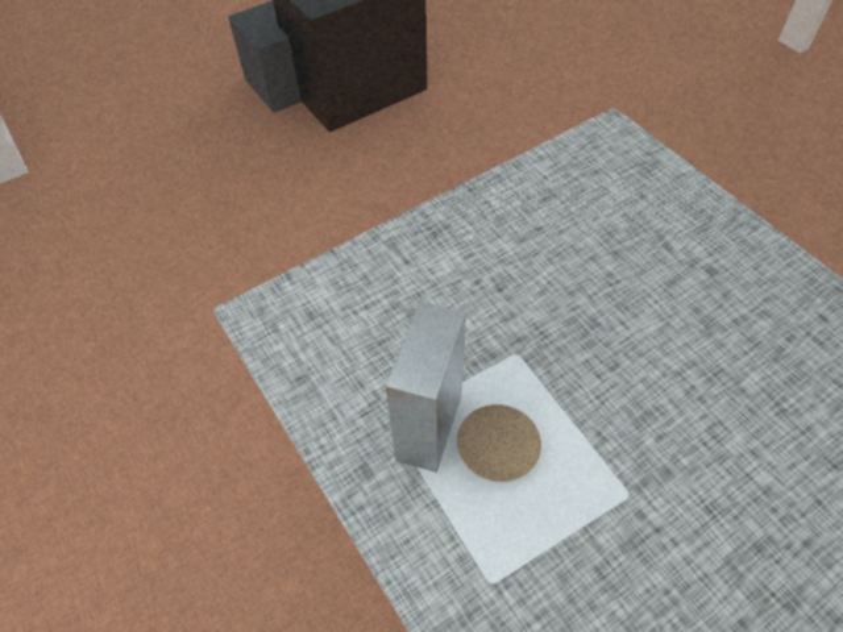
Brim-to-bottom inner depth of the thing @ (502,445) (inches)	0.4 inches
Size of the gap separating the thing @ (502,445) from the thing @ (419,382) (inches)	0.5 inches
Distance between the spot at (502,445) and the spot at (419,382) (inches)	10.4 inches
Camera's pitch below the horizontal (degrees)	55 degrees
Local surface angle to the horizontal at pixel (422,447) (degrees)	90 degrees
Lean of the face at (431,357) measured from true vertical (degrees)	90 degrees
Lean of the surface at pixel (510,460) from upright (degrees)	90 degrees
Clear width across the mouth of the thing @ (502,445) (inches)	4.9 inches
